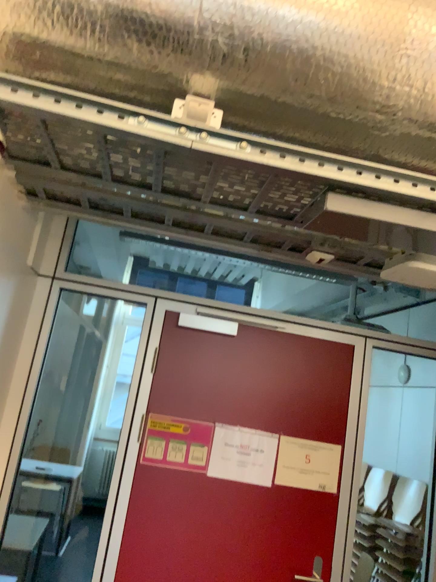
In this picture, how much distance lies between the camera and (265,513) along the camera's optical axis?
216cm

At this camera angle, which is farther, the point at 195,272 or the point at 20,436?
the point at 195,272

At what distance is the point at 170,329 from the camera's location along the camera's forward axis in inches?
89.1

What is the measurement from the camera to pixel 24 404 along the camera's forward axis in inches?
84.0

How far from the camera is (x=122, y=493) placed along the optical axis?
2.08 m

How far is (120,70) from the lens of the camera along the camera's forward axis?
4.03 feet

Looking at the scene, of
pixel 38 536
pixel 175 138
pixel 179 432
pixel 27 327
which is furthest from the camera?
pixel 38 536

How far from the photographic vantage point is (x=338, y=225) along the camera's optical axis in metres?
1.32

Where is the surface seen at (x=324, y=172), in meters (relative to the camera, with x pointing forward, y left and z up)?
(1.19, -0.26, 0.27)

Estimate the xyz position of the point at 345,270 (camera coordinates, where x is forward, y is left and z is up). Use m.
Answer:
(1.85, -0.49, 0.05)

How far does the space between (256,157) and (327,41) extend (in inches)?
12.3

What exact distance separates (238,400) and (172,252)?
1497 millimetres

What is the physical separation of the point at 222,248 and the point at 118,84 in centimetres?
79

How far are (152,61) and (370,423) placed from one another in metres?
4.57

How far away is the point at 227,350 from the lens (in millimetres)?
2283

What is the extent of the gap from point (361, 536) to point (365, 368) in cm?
245

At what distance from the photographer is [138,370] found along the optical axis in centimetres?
221

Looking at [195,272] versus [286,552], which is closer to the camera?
[286,552]

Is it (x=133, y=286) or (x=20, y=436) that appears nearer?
(x=20, y=436)

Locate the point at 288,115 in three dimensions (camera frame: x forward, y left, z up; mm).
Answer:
(1277, -187, 443)

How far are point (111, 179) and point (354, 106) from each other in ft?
2.35

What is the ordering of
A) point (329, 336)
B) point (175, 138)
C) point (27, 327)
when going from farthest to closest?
1. point (329, 336)
2. point (27, 327)
3. point (175, 138)

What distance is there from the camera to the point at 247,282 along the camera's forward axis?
3.50 m
